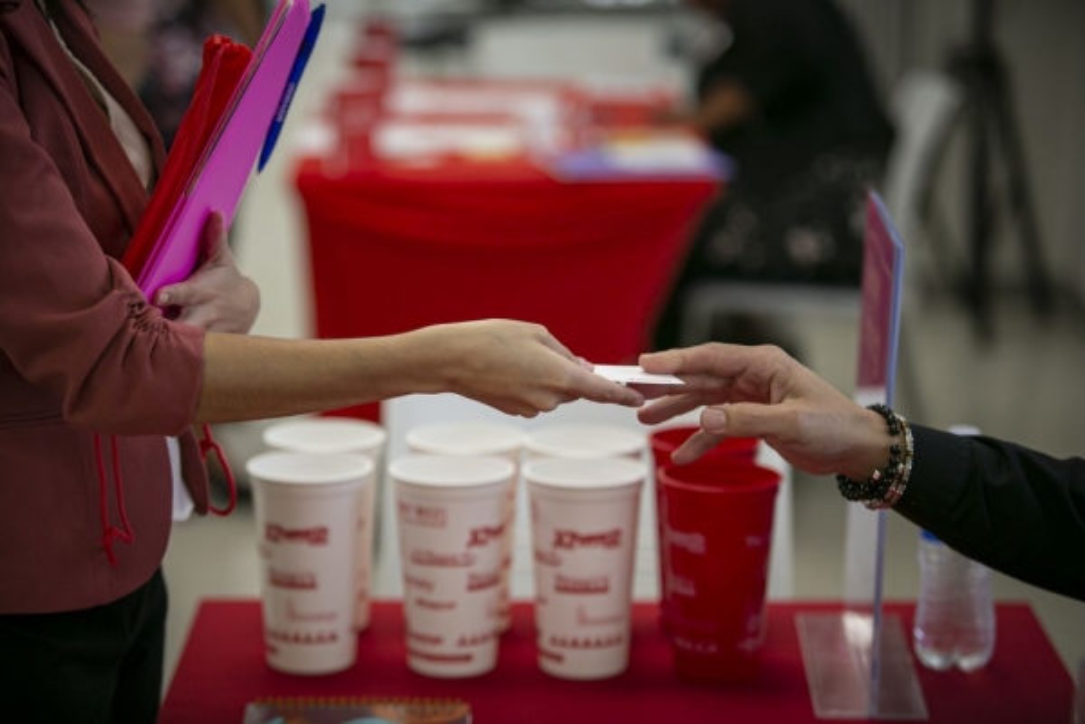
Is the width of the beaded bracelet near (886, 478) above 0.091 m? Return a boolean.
False
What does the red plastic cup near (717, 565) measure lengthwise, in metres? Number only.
0.16
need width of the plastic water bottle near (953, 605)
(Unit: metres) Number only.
0.06
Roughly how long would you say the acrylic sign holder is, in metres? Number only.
0.38
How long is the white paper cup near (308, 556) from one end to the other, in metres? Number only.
0.16
